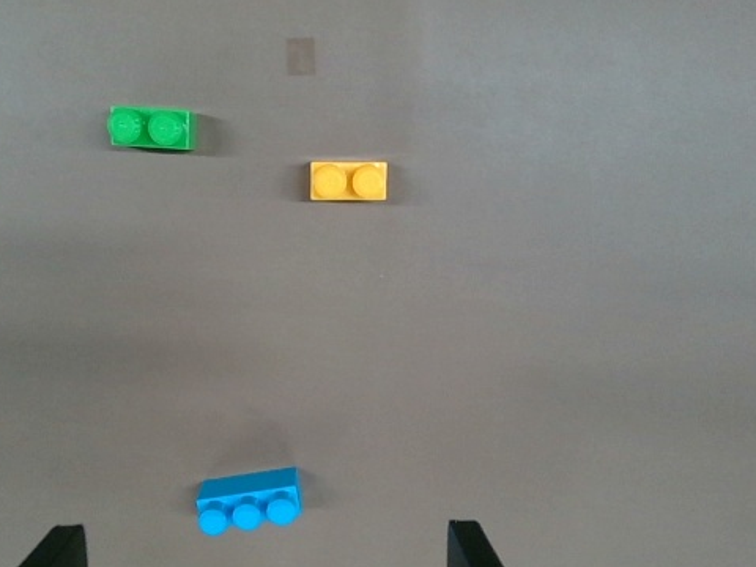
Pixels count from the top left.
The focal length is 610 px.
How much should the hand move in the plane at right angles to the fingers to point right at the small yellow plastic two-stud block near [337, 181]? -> 3.3 cm to the right, 13.0 cm up.
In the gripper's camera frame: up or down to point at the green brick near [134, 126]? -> Up.
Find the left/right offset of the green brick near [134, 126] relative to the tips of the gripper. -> 12.9 cm to the left.
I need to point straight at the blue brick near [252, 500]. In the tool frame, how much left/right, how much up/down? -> 4.3 cm to the left, 15.6 cm down.
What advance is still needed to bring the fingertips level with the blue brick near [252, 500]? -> 39.2 cm.
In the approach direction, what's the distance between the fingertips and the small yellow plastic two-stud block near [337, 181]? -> 34.1 cm.
